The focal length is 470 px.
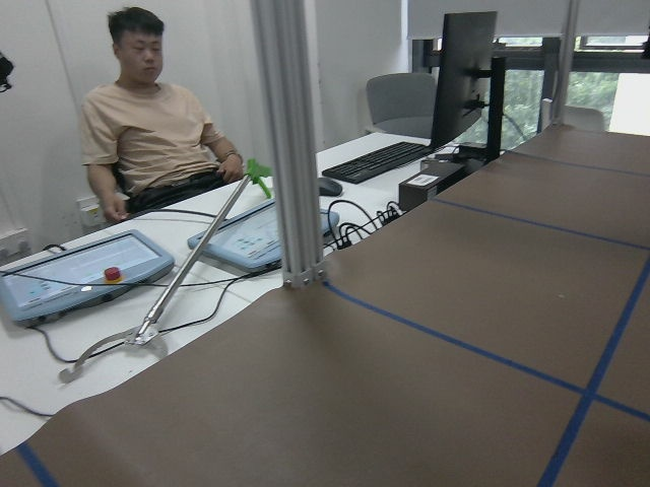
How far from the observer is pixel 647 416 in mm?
448

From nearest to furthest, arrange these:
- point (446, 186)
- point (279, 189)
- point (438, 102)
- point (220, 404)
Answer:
1. point (220, 404)
2. point (279, 189)
3. point (438, 102)
4. point (446, 186)

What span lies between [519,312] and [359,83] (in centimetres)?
227.3

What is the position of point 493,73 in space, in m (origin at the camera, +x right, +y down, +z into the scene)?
(0.454, -0.466, 1.274)

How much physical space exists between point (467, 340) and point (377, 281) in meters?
0.168

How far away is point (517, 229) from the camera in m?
0.827

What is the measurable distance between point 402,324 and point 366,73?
7.686ft

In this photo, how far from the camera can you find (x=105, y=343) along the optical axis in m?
0.741

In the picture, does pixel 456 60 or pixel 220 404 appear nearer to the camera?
pixel 220 404

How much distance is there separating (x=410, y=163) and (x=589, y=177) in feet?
1.929

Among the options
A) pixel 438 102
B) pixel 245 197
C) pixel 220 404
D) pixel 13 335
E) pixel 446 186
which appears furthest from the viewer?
pixel 245 197

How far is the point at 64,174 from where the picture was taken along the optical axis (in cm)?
220.5

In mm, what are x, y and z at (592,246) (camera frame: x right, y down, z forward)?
(432, 1, 761)

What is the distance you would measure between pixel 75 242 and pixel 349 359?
31.59 inches

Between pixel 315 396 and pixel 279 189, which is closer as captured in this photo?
pixel 315 396

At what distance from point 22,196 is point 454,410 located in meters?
2.243

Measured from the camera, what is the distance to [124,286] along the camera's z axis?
869mm

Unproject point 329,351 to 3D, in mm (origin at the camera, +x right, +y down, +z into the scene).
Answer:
(5, 125, 554)

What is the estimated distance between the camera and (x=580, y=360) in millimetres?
522

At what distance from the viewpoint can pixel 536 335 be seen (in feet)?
1.852

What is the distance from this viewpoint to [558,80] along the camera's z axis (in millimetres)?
1437

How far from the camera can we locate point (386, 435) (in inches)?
17.45

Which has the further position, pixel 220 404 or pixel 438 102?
pixel 438 102
